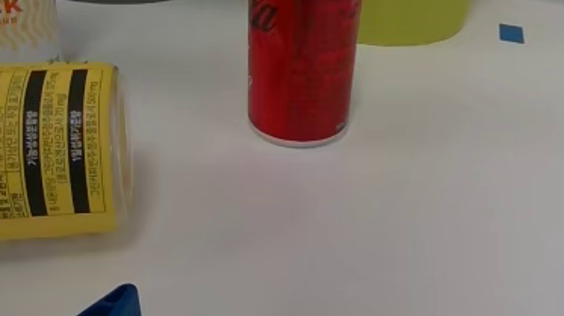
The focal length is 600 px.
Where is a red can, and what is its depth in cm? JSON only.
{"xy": [307, 27], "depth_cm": 26.2}
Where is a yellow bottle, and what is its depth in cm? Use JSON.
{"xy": [62, 148], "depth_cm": 19.1}
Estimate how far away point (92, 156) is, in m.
0.194
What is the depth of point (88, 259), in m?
0.217
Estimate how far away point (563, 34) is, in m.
0.481
